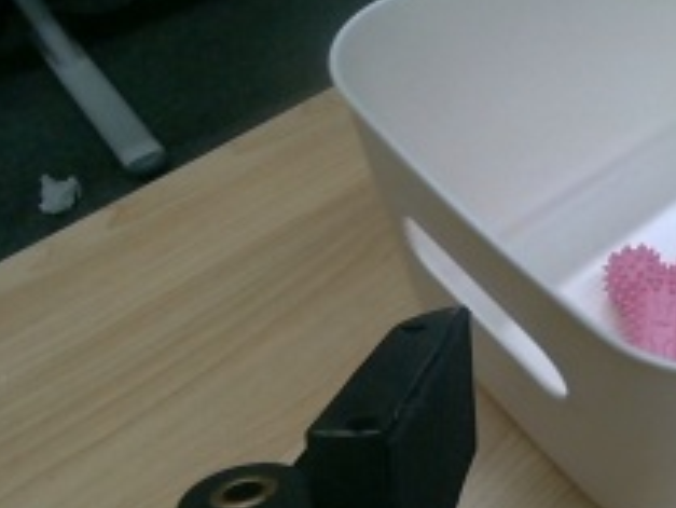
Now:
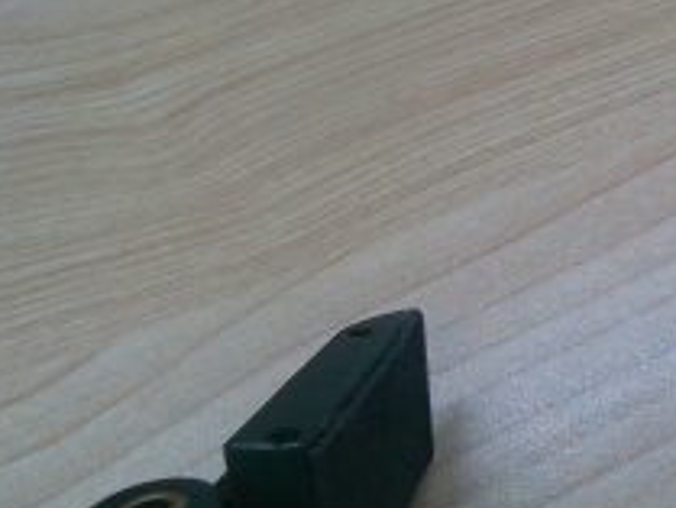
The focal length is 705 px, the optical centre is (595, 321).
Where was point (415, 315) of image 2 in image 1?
on the gripper
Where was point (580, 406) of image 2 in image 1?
out of view
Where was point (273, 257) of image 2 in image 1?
out of view
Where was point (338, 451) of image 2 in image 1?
on the gripper
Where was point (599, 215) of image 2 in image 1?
out of view
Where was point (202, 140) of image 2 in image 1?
out of view
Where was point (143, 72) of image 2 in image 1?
out of view
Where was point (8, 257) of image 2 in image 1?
out of view
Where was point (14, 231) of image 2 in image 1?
out of view
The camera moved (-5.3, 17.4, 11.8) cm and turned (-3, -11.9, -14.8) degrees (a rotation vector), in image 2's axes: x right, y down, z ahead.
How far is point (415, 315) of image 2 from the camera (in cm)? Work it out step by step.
Same point in image 1: it moves with the camera, so can't triangulate
Depth by eye ≈ 8.8 cm
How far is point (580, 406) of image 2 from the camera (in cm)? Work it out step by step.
Same point in image 1: out of view, so can't triangulate
Depth by eye ≈ 10.9 cm
